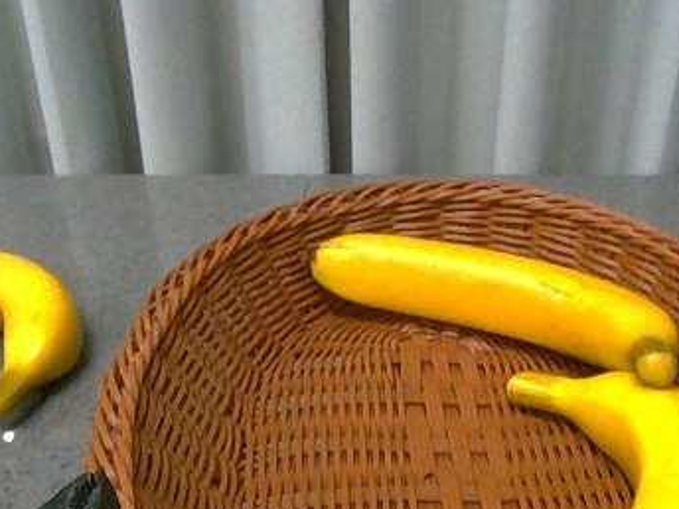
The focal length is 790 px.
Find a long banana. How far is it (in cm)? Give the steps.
Pixel: (557, 308)
Edges: (319, 245), (678, 345)
Size in the image = sqrt((678 - 319)^2 + (345 - 245)^2) = 373 px
Physical size ≈ 17.7 cm
Depth = focal length * physical size / size in the image = 790 * 17.7 / 373 = 37.5 cm
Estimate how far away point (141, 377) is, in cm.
28.2
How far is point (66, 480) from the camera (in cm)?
33.0
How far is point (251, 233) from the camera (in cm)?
38.5
